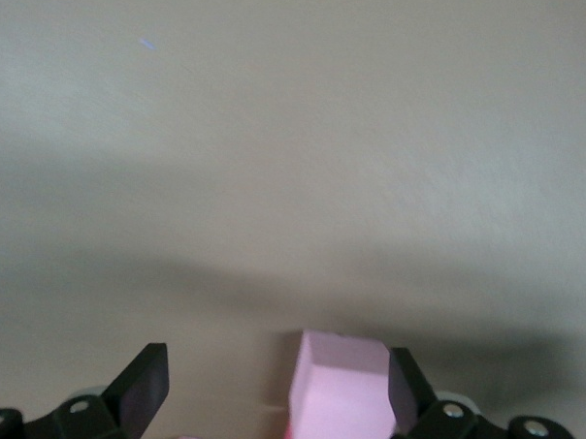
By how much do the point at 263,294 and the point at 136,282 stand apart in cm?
9.4

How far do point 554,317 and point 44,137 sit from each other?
409mm

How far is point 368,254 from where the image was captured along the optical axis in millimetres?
283

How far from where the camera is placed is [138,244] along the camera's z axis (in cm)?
27.5

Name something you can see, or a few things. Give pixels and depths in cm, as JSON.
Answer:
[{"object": "pale pink block", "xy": [341, 393], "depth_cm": 22.9}]

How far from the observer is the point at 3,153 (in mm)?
265

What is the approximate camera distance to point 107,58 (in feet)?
0.86

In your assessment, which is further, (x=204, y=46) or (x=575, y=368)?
(x=575, y=368)

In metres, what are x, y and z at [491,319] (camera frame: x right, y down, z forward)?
(0.158, 0.080, 0.293)

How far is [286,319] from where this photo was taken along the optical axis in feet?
0.94

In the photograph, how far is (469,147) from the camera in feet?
0.91

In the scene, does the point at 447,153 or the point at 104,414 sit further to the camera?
the point at 447,153

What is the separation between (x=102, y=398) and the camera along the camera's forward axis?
0.383 ft

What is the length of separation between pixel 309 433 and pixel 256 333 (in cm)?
8.2

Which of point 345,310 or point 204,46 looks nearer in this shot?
point 204,46

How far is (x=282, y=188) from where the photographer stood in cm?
27.5

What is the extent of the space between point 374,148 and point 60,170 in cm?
22.4

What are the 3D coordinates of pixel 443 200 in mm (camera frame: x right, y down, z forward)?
(114, -15, 280)
